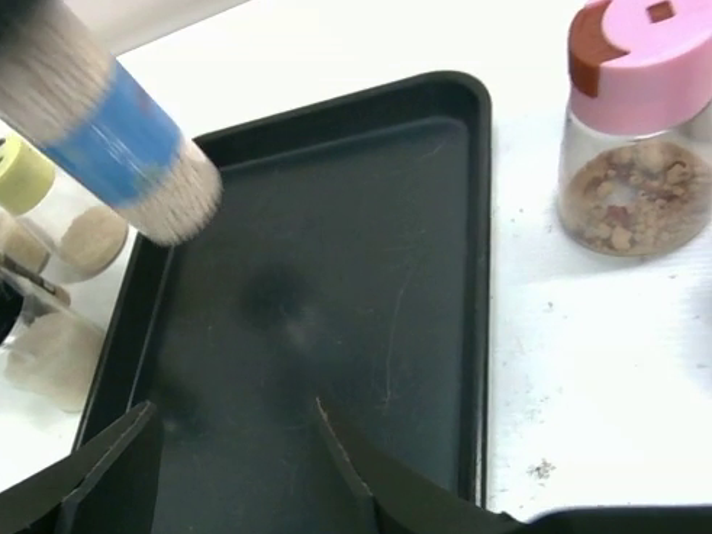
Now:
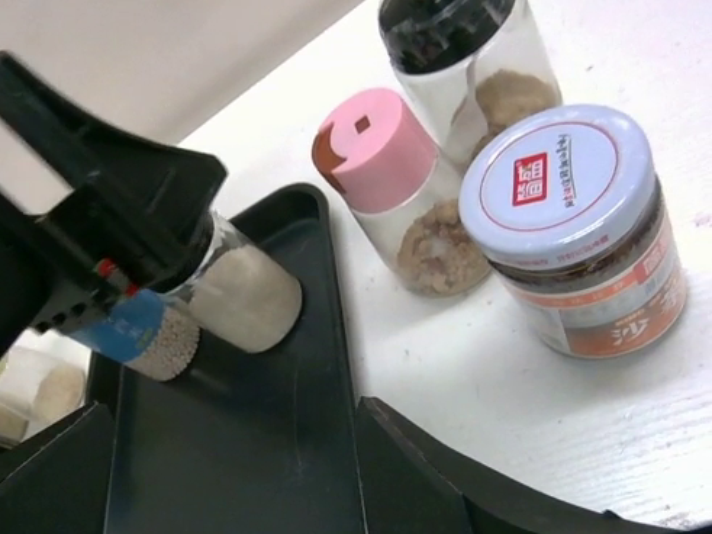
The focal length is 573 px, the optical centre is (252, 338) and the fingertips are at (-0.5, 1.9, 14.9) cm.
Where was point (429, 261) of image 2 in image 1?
[613, 210]
